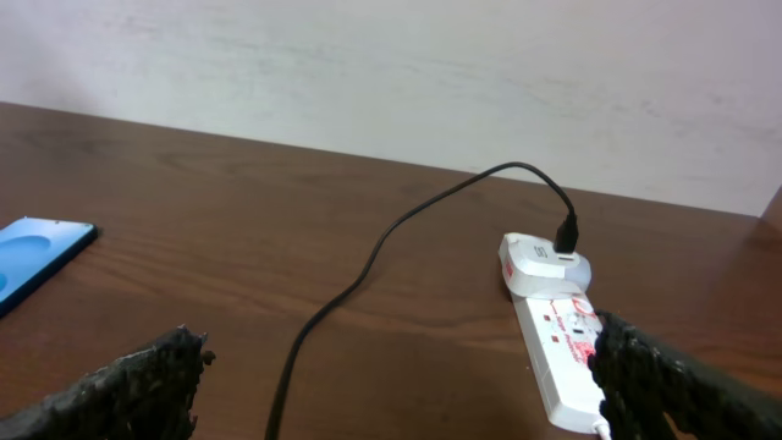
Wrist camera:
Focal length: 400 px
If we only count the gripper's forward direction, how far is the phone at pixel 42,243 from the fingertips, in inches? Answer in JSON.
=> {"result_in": 9.2}
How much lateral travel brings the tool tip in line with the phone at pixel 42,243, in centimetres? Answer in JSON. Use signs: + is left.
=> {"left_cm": 30.8}
